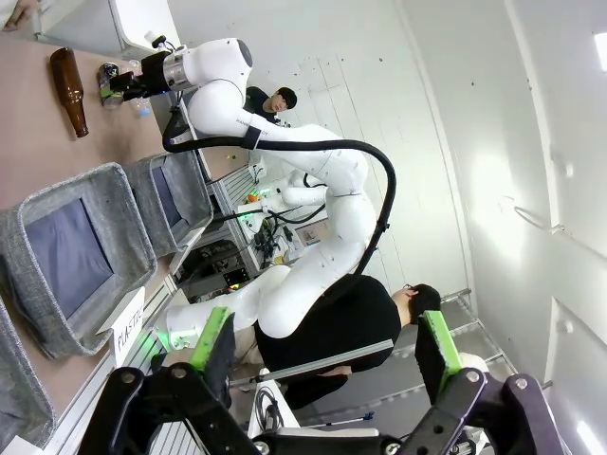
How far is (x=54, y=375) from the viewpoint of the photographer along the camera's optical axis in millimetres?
367

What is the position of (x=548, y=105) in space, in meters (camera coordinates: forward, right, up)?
(1.558, 1.437, 0.744)

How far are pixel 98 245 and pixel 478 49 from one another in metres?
2.64

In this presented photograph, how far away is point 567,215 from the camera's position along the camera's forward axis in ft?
5.65

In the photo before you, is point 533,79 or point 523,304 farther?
point 523,304

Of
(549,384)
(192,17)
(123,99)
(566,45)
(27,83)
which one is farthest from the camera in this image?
(192,17)

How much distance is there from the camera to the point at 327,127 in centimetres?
358.0

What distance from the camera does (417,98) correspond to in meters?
3.45

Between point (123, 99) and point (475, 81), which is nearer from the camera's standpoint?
point (123, 99)

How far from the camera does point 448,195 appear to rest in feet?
12.43

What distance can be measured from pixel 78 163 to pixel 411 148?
140.49 inches

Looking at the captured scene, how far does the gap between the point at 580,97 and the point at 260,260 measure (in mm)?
2134

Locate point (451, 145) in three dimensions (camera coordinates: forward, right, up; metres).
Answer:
(3.382, 1.590, 0.933)

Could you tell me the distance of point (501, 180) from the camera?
8.248ft

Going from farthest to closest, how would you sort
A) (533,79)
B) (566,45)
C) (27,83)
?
(533,79) > (566,45) > (27,83)

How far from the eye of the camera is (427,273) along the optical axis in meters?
4.10

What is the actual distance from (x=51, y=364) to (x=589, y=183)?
2.26 meters

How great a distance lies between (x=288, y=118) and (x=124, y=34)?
9.224 ft

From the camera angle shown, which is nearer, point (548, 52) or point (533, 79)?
point (548, 52)

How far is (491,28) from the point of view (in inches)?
69.74

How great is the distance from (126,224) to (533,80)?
2.16m

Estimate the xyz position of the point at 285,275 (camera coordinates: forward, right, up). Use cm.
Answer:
(91.0, -4.7, -11.4)

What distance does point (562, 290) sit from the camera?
1.94 meters
